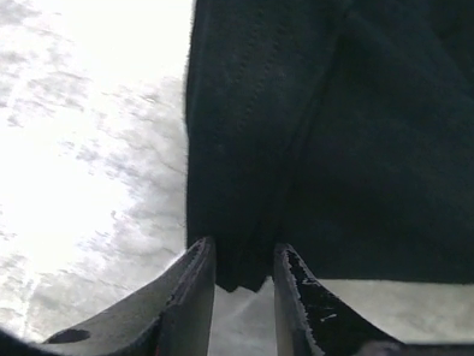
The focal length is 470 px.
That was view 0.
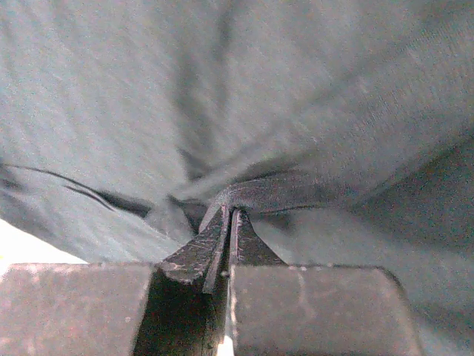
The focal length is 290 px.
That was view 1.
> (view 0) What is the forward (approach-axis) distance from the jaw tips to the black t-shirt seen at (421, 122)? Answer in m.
approximately 0.045 m
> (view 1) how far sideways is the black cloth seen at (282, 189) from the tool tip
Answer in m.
right: 0.027 m
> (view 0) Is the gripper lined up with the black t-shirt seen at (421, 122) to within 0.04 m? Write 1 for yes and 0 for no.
0
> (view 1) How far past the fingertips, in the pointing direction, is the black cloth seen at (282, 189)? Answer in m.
approximately 0.016 m
